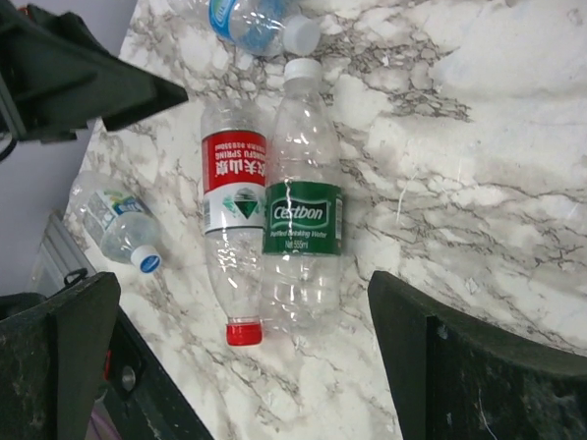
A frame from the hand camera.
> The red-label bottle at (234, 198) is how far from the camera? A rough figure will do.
I'd estimate 37 cm.
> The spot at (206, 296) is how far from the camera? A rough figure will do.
I'd estimate 46 cm.
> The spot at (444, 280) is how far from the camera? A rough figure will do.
I'd estimate 31 cm.
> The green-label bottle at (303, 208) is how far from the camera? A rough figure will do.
I'd estimate 32 cm.
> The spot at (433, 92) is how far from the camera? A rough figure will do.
I'd estimate 33 cm.
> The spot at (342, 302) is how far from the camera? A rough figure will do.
I'd estimate 36 cm.
